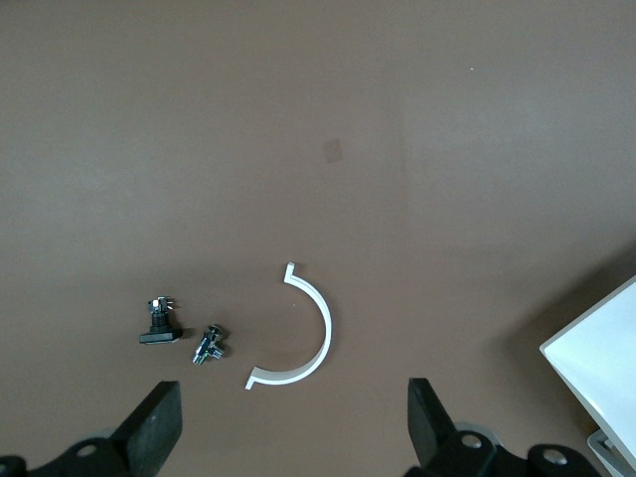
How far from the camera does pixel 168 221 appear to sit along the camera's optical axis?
0.553m

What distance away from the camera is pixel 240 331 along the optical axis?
1.865 ft

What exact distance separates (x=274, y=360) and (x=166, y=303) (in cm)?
17.9

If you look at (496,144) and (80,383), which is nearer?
(496,144)

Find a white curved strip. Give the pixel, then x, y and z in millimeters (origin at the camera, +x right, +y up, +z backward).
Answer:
(327, 327), at (9, -121, -553)

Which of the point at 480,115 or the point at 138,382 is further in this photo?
the point at 138,382

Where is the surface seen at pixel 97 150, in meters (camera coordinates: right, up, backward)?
(-0.318, 0.131, -0.544)

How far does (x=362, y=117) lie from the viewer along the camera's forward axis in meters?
0.527

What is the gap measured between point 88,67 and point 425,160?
48.5 cm

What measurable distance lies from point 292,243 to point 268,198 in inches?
2.87

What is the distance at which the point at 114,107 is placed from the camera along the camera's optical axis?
21.10 inches

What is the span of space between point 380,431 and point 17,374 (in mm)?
563

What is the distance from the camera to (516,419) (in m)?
0.570

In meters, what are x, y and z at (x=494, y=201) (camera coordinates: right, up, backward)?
(0.241, 0.058, -0.534)

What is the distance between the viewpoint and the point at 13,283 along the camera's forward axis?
571 mm

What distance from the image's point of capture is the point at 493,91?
51.7 cm

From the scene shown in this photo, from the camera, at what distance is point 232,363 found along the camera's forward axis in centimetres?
57.5
